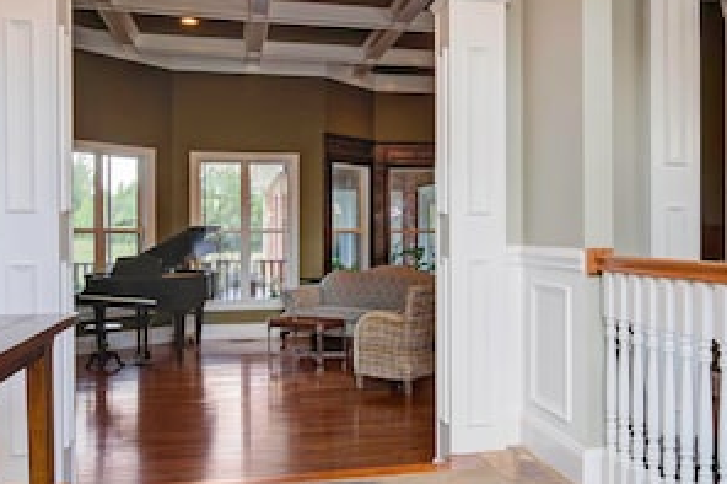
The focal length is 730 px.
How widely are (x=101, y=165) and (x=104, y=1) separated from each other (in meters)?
2.09

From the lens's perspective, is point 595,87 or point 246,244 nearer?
point 595,87

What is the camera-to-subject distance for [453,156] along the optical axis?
3519 mm

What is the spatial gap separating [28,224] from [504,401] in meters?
2.30

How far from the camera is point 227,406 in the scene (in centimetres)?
518

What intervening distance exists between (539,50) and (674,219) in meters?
1.16

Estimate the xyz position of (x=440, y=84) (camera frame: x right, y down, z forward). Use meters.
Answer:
(0.39, -0.78, 3.58)

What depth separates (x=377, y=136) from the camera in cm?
945

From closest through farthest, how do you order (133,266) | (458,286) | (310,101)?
(458,286) → (133,266) → (310,101)

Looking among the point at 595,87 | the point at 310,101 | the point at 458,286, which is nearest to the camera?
the point at 595,87

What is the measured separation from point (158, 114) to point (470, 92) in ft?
18.6

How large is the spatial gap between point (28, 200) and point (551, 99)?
7.65 ft

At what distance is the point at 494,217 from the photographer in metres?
3.56

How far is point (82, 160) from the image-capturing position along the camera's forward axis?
773cm

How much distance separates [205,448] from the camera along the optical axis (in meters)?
4.18

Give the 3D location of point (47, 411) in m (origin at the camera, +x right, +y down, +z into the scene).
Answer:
(-0.98, 0.53, 2.44)

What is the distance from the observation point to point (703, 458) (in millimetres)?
2312

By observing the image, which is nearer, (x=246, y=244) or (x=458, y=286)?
(x=458, y=286)

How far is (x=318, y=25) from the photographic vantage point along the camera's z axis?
7.18 meters

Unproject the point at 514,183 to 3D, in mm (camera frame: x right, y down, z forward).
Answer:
(761, -297, 3595)

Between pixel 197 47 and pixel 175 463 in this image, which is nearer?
pixel 175 463

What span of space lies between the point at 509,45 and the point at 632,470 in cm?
204

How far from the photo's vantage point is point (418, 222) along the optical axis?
9571 millimetres
